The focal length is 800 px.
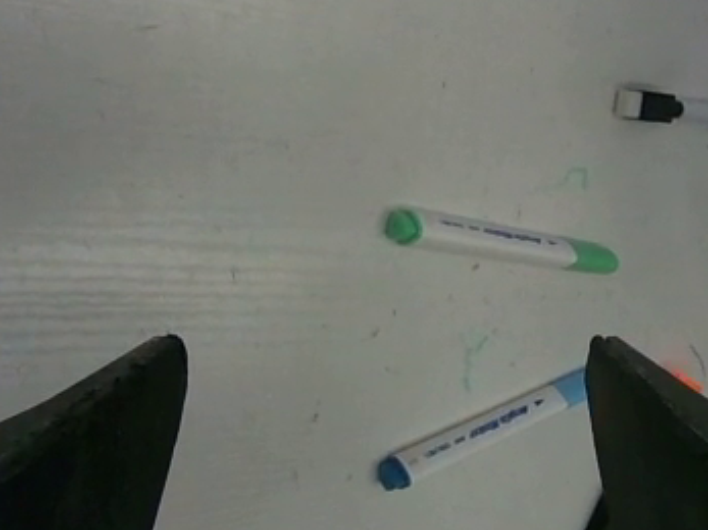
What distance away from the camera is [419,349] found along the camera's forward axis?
0.308m

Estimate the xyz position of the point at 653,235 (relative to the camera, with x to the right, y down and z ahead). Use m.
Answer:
(0.145, -0.014, 0.372)

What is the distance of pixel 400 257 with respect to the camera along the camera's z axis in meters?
0.292

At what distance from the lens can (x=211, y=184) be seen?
246 mm

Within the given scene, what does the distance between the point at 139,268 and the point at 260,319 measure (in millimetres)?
44

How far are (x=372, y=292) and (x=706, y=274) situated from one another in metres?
0.214

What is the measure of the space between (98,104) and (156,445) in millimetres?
120

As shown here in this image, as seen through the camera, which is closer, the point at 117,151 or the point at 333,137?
the point at 117,151

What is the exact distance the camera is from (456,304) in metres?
0.312

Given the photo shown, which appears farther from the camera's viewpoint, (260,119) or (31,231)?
(260,119)

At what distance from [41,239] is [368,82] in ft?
0.368

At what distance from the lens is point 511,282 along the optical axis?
0.326 meters

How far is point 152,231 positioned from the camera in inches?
9.47

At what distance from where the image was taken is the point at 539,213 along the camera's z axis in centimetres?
32.6

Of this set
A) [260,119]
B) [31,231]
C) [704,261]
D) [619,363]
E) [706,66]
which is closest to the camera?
[619,363]

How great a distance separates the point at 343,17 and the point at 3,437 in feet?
0.619

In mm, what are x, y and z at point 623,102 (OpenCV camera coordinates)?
(118, -71, 334)

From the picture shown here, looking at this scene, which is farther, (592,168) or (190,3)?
(592,168)

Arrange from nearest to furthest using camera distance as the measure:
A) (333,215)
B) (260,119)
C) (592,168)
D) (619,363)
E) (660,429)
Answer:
(660,429)
(619,363)
(260,119)
(333,215)
(592,168)

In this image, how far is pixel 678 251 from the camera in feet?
1.268

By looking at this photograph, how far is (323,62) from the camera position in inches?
10.05

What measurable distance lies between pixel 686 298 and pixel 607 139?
0.372 feet

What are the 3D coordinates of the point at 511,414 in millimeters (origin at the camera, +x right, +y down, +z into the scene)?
(67, 63, 336)
